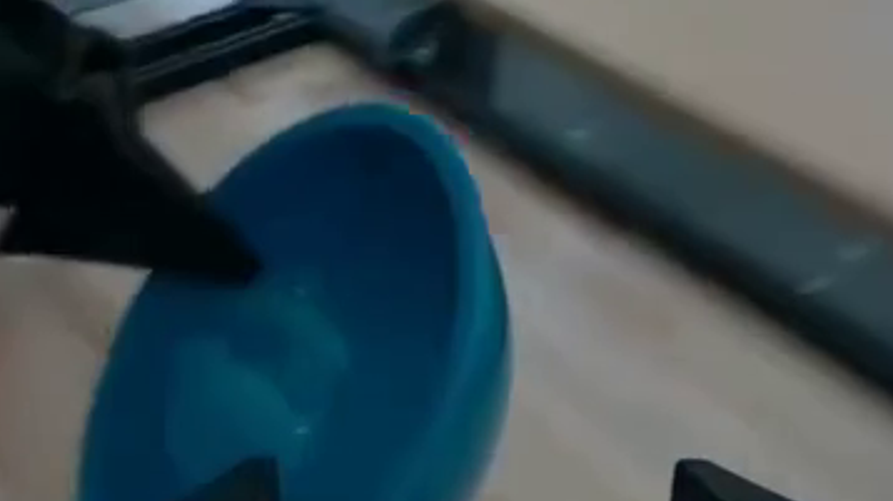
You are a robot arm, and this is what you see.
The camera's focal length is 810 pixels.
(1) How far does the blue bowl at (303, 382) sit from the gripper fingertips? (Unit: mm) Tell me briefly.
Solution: 152 mm, roughly.
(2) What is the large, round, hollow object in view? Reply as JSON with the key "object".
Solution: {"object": "bowl"}
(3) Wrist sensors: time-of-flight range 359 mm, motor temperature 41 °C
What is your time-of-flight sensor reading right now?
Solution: The time-of-flight sensor reads 359 mm.
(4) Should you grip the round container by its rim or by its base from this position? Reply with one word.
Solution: Rim
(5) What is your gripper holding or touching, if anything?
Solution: A blue bowl
